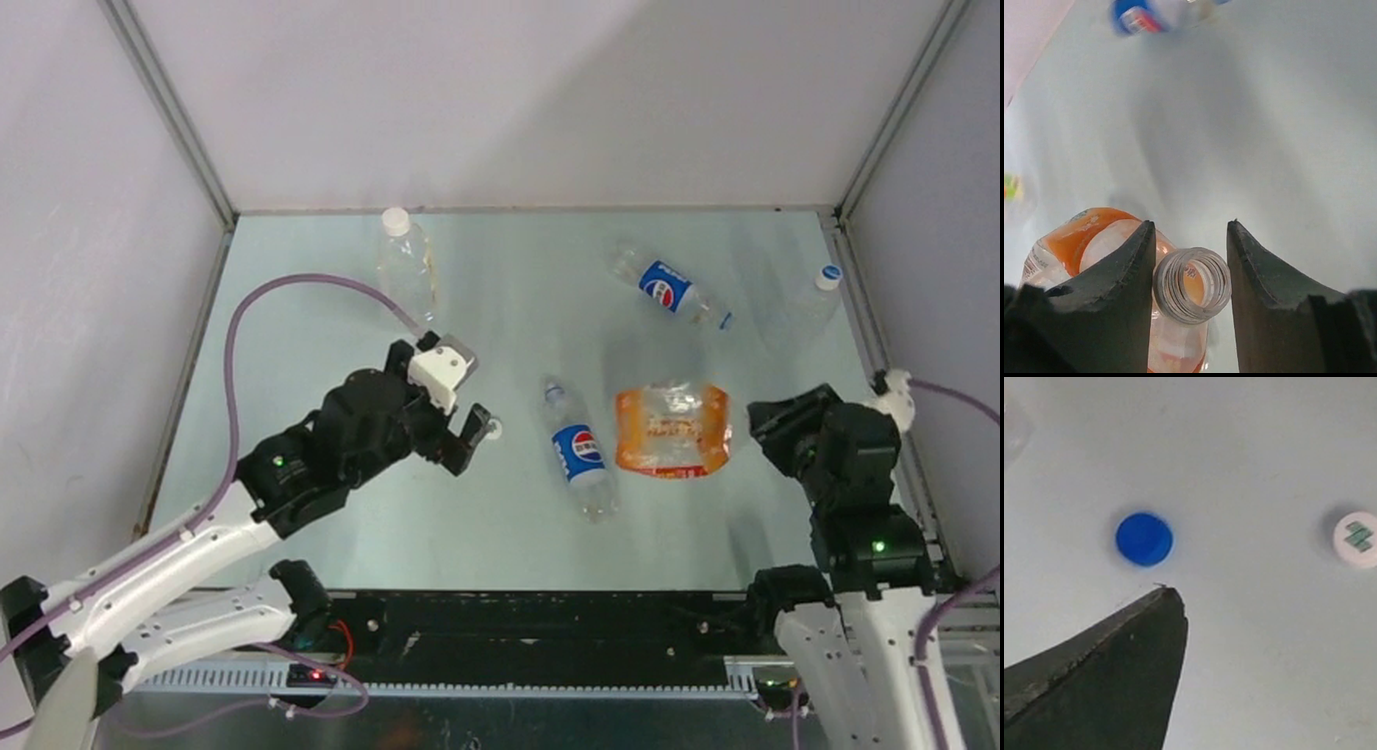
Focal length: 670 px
distance camera to the white cap located at (1360, 540): 0.356 m
the blue cap located at (1143, 538) range from camera: 0.404 m
point (1187, 483) depth: 0.410 m
which farther point (1257, 547) or point (1073, 398): point (1073, 398)
point (1259, 458) observed depth: 0.398 m
distance from camera to point (1315, 568): 0.371 m
